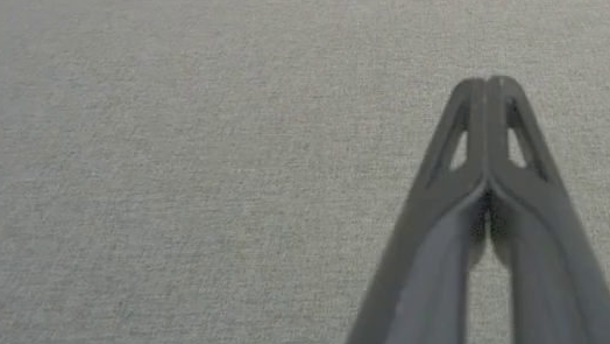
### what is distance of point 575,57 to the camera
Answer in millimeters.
About 309 millimeters.

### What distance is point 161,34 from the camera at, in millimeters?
The camera is 411 millimeters from point 161,34.

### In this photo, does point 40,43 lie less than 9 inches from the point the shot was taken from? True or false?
false

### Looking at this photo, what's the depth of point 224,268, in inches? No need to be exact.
Estimated at 10 inches.

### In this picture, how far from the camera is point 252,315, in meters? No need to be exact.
Around 0.24 meters.

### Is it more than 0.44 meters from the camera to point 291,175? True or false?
false

